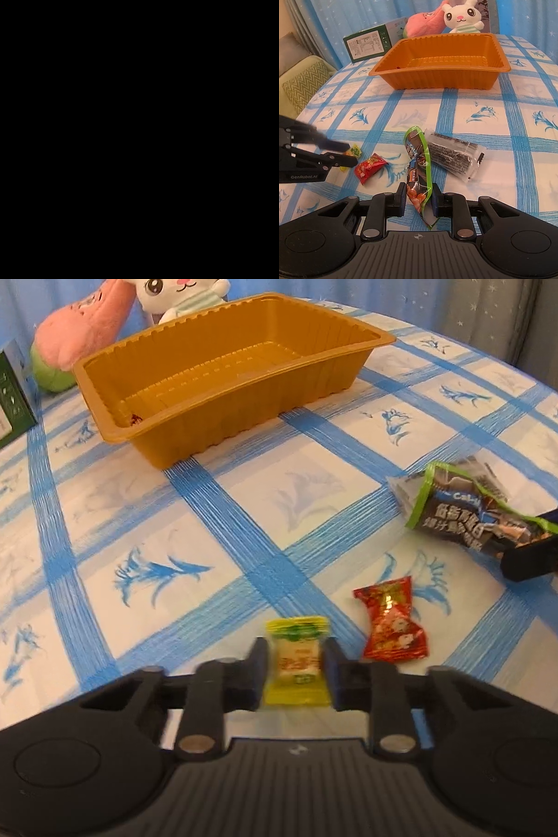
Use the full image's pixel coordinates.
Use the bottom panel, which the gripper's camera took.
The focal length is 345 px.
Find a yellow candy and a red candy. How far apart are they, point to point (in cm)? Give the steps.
Yellow candy: pixel (298, 663), depth ≈ 14.9 cm
Red candy: pixel (392, 625), depth ≈ 16.2 cm
Gap in the image plane ≈ 4.8 cm
Depth gap = 16.2 − 14.9 = 1.3 cm
Straight-line distance = √(gap in the image plane² + depth gap²) = √(4.8² + 1.3²) = 5.0 cm
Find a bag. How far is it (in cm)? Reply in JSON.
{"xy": [468, 512], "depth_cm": 17.2}
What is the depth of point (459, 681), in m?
0.08
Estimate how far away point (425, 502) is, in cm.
18.1
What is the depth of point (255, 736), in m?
0.15
